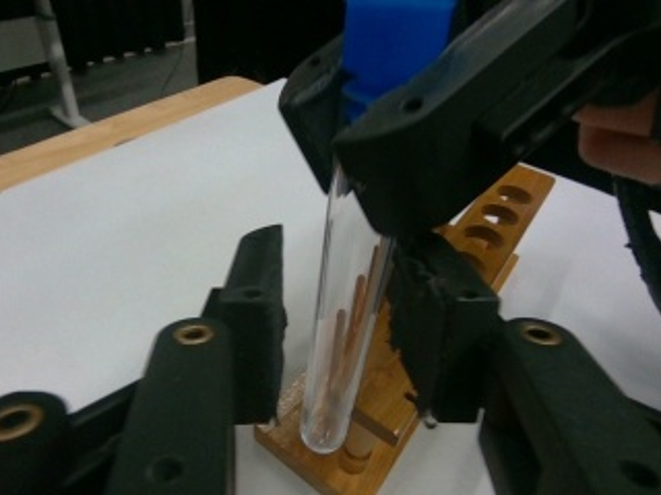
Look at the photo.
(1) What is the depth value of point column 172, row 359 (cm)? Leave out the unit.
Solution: 6.5
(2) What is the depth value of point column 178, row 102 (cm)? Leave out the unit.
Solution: 59.1
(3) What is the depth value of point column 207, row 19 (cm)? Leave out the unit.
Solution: 139.8
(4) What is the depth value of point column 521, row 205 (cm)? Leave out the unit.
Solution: 29.1
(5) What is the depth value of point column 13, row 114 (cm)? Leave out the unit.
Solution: 173.9
